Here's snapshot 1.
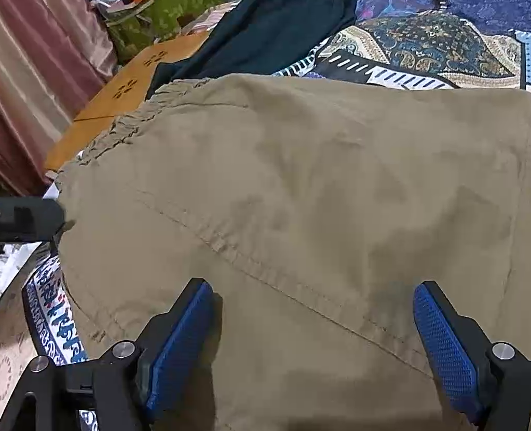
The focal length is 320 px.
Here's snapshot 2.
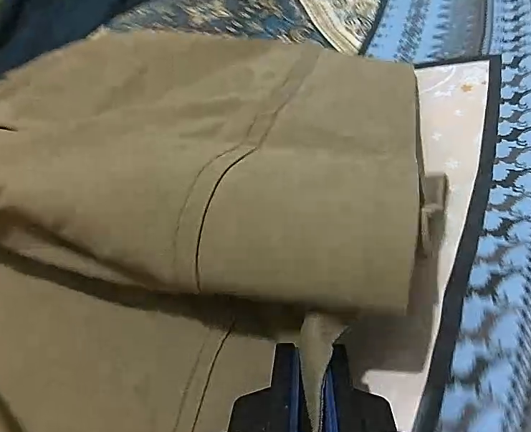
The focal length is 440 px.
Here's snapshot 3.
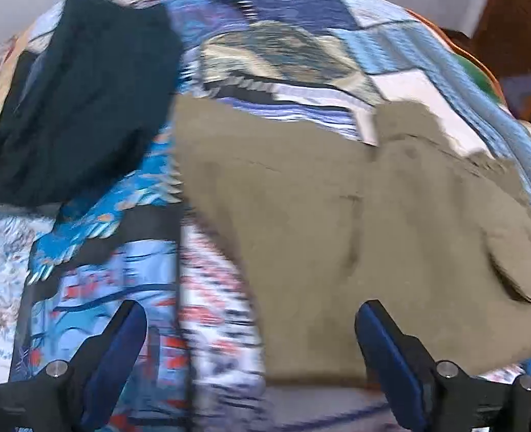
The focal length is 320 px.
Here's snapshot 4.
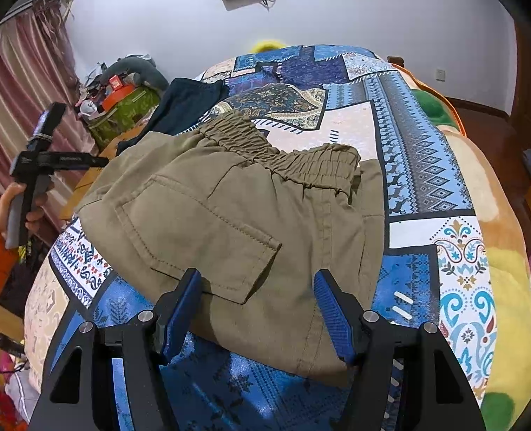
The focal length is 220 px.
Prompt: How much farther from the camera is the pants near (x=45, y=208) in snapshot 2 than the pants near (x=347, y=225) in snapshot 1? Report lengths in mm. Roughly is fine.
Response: 42 millimetres

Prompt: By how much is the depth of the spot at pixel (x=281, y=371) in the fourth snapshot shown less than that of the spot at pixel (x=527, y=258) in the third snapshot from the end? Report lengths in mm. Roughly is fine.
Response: 45 millimetres

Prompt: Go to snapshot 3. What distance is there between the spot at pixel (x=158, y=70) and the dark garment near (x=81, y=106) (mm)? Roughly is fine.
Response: 101 millimetres

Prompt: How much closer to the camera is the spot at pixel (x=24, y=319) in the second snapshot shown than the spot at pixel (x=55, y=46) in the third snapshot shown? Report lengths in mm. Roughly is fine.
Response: 122 millimetres

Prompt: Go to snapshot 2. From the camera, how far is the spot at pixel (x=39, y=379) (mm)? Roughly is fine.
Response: 155 millimetres

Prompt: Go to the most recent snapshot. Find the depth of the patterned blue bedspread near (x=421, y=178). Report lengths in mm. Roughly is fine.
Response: 163 millimetres

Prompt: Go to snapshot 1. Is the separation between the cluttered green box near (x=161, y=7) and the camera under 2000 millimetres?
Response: Yes

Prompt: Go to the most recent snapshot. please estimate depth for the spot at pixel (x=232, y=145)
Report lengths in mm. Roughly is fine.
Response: 190 millimetres

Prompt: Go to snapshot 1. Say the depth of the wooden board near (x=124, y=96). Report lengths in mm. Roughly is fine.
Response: 705 millimetres

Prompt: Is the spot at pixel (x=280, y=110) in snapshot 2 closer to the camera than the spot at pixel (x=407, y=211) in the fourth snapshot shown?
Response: No

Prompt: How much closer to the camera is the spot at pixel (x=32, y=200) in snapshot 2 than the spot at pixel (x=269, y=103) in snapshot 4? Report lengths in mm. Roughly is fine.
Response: 188 millimetres

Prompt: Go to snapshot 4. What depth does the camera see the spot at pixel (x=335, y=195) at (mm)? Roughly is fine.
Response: 160 millimetres

